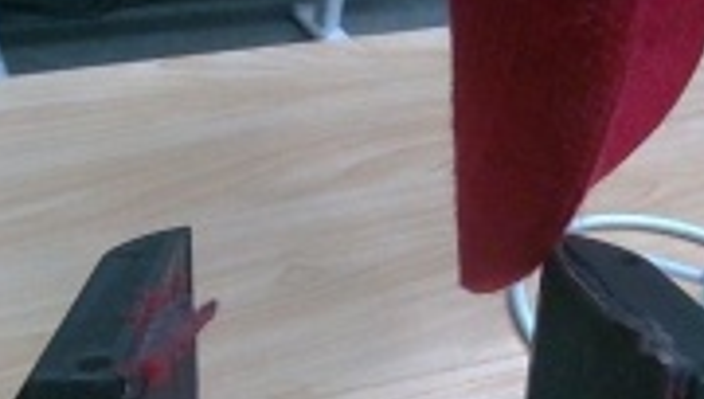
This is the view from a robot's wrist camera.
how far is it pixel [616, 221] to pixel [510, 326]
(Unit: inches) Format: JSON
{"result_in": 3.8}
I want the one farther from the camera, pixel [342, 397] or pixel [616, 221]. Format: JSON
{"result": "pixel [616, 221]"}
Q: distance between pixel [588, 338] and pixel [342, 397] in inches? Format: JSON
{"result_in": 7.8}
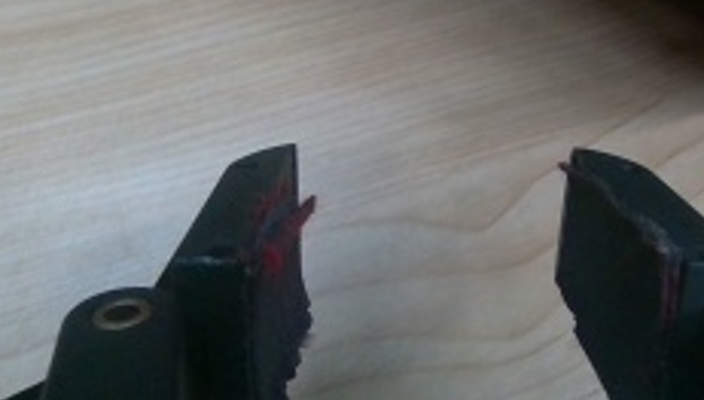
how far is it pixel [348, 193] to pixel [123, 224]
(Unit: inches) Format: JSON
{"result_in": 2.0}
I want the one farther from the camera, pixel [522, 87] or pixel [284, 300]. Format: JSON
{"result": "pixel [522, 87]"}
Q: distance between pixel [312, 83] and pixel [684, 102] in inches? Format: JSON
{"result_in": 3.7}
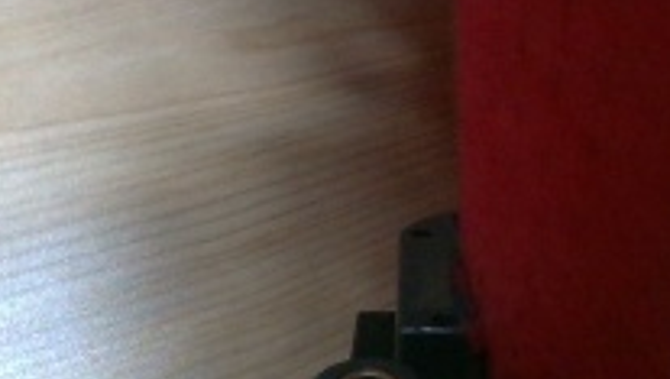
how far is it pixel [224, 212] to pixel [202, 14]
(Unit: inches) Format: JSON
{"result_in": 2.0}
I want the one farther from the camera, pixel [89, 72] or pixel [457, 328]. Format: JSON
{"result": "pixel [89, 72]"}
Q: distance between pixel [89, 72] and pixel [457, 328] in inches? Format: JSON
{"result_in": 4.1}
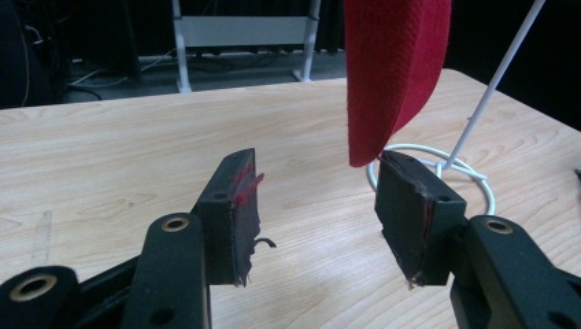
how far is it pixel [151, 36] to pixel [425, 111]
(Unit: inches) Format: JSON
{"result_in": 72.1}
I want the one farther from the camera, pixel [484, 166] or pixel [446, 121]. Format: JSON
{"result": "pixel [446, 121]"}
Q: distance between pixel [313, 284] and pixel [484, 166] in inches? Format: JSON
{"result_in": 11.3}
